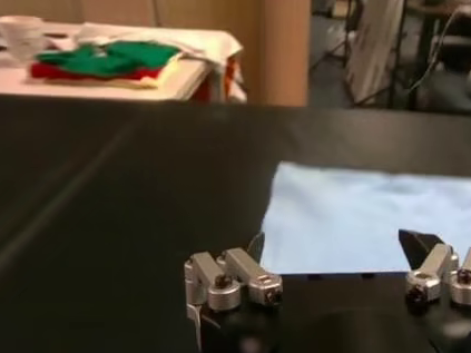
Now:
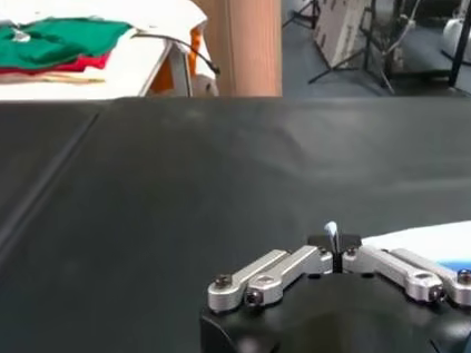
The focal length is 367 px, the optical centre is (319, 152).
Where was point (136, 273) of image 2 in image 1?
[167, 206]
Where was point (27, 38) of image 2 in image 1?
[103, 54]
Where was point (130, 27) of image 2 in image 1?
[180, 50]
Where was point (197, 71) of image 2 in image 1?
[230, 93]
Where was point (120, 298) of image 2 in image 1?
[155, 219]
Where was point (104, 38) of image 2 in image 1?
[159, 57]
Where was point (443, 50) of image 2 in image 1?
[468, 92]
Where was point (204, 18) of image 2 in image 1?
[240, 48]
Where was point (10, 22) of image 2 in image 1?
[93, 43]
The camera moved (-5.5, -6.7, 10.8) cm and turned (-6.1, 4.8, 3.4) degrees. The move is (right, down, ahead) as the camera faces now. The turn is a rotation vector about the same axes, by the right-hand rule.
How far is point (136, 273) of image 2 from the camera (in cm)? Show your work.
Match in image 1: (167, 206)
Lens distortion: small
With the camera's turn undone = (167, 206) rotated by (6.1, -4.8, -3.4) degrees = (134, 178)
Parallax in y = 178 - 273 = -95 px
Pixels from centre = 178 - 152 = 26 px
Depth = (focal length · move down - pixels from centre · move ahead) / parallax = (367 · (-6.7) - 26 · 10.8) / (-95) = (-2458.9 - 280.8) / (-95) = -2739.7 / (-95) = 28.8 cm
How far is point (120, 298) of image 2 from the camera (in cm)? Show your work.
Match in image 1: (155, 219)
Lens distortion: small
With the camera's turn undone = (155, 219) rotated by (6.1, -4.8, -3.4) degrees = (123, 192)
Parallax in y = 192 - 298 = -106 px
Pixels from centre = 192 - 152 = 40 px
Depth = (focal length · move down - pixels from centre · move ahead) / parallax = (367 · (-6.7) - 40 · 10.8) / (-106) = (-2458.9 - 432) / (-106) = -2890.9 / (-106) = 27.3 cm
